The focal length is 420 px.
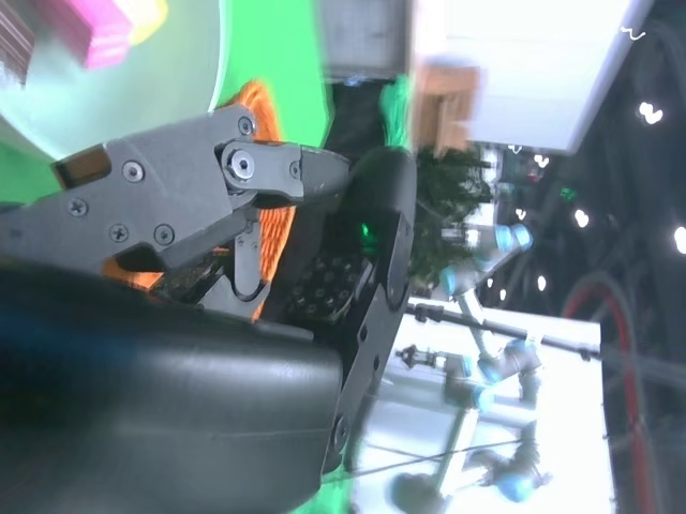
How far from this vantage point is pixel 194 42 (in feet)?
0.931

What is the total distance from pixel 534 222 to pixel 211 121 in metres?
6.326

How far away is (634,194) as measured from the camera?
419.6 centimetres

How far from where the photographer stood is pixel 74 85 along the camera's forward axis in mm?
257

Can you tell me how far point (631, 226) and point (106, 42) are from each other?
5.025 m

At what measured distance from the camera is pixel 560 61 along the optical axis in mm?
2251

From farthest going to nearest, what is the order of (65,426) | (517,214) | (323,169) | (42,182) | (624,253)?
1. (517,214)
2. (624,253)
3. (42,182)
4. (323,169)
5. (65,426)

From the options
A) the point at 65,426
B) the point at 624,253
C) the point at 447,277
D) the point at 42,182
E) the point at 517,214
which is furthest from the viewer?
the point at 517,214

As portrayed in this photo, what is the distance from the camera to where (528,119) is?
2.586 metres

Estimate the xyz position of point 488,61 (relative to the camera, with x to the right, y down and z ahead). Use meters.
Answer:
(0.791, -1.101, 2.338)

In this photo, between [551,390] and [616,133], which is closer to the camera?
[551,390]

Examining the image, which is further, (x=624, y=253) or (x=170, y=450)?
(x=624, y=253)

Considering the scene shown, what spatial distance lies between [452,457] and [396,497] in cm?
23.5

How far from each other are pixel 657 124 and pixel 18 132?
4906 mm

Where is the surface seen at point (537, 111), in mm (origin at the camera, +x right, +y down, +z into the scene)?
(1158, -883, 2531)

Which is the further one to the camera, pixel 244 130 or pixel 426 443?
pixel 426 443

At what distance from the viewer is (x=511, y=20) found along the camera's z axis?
7.014 ft

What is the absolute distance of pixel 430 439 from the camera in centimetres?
178.7

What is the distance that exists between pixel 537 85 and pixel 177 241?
8.989 ft

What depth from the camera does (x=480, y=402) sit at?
1.352 metres

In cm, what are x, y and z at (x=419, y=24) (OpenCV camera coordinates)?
(33.0, -107.4, 191.1)

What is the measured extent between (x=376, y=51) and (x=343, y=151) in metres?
1.251

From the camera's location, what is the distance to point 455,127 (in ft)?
8.231
